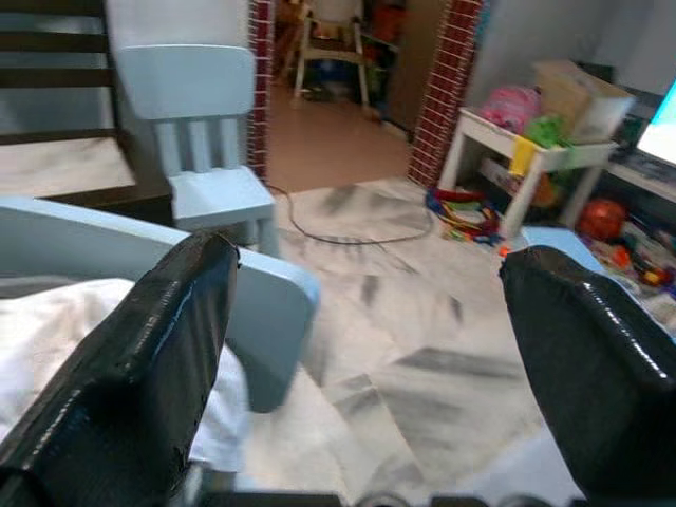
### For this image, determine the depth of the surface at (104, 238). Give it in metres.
0.421 metres

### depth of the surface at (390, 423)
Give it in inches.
40.8 inches

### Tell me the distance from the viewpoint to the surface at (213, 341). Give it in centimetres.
8.6 centimetres

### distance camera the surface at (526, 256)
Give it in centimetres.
9.5 centimetres

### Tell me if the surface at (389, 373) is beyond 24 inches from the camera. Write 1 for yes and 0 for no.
1

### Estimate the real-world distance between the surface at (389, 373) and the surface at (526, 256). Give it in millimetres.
1116 millimetres

